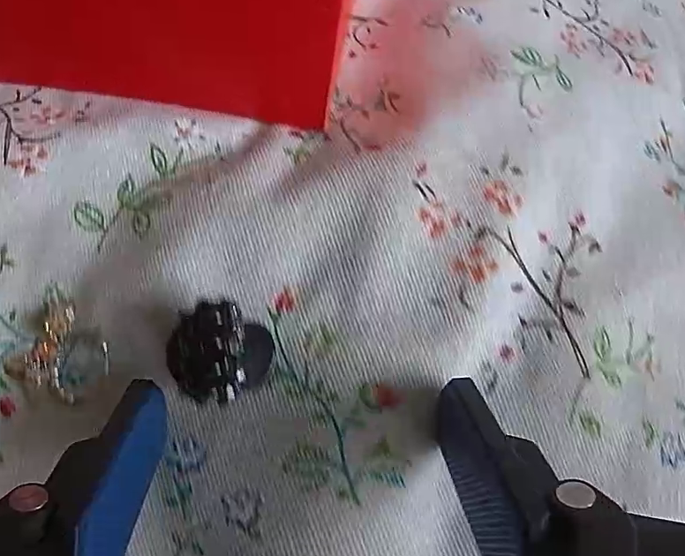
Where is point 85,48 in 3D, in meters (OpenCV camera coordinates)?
(-0.071, -0.064, 0.130)

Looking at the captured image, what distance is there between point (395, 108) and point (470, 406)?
0.09 metres

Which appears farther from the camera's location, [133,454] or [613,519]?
[133,454]

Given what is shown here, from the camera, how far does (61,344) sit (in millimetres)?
120

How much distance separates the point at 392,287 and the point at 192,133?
0.07 meters

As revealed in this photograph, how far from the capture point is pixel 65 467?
0.262 ft

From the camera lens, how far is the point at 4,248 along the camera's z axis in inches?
4.96

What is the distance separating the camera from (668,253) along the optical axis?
0.467 ft

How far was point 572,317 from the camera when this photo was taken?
131 millimetres

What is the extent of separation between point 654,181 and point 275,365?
0.426ft

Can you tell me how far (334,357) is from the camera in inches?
4.88

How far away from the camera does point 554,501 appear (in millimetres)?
75

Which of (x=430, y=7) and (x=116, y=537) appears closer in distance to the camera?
(x=116, y=537)

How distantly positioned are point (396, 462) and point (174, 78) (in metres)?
0.11

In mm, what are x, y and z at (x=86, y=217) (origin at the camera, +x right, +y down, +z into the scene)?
(-68, -16, 134)

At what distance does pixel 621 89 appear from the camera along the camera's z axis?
0.17m

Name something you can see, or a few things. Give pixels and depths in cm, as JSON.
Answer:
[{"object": "floral bedspread", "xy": [630, 273], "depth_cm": 13.8}]

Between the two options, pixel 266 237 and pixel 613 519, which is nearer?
pixel 613 519
